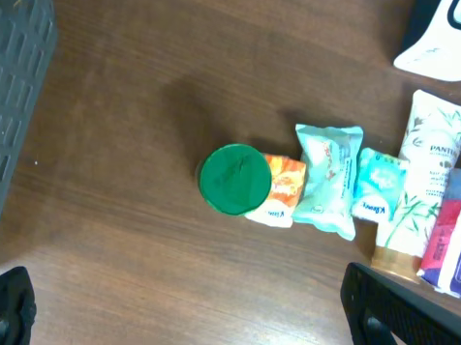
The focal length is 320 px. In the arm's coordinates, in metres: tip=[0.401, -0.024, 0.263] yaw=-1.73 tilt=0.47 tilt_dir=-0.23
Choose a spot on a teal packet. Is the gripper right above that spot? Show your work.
Teal packet: pixel (331, 143)
Where the gripper would land: (180, 203)
Gap right in the image ≈ 0.162 m
Gap up in the image ≈ 0.069 m
Image right, in the arm's axes = (cos(yaw), sin(yaw)) = (cos(-1.73), sin(-1.73)) = (-0.159, -0.987)
Image up, in the arm's axes = (-sin(yaw), cos(yaw)) = (0.987, -0.159)
Move = gap right * image right + gap up * image up = 0.162 * (-0.159, -0.987) + 0.069 * (0.987, -0.159) = (0.042, -0.171) m
New position = tip + move = (0.401, -0.024) + (0.042, -0.171) = (0.443, -0.195) m
Length of the move = sqrt(0.042^2 + (-0.171)^2) = 0.176 m
Lined up (within 0.02 m)? 0.176 >= 0.02, so no
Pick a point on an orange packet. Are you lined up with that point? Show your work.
Orange packet: pixel (271, 215)
Where the gripper would land: (180, 203)
Gap right in the image ≈ 0.100 m
Gap up in the image ≈ -0.009 m
Image right, in the arm's axes = (cos(yaw), sin(yaw)) = (cos(-1.73), sin(-1.73)) = (-0.159, -0.987)
Image up, in the arm's axes = (-sin(yaw), cos(yaw)) = (0.987, -0.159)
Move = gap right * image right + gap up * image up = 0.100 * (-0.159, -0.987) + (-0.009) * (0.987, -0.159) = (-0.025, -0.097) m
New position = tip + move = (0.401, -0.024) + (-0.025, -0.097) = (0.376, -0.121) m
Length of the move = sqrt((-0.025)^2 + (-0.097)^2) = 0.100 m
Lined up (within 0.02 m)? 0.100 >= 0.02, so no
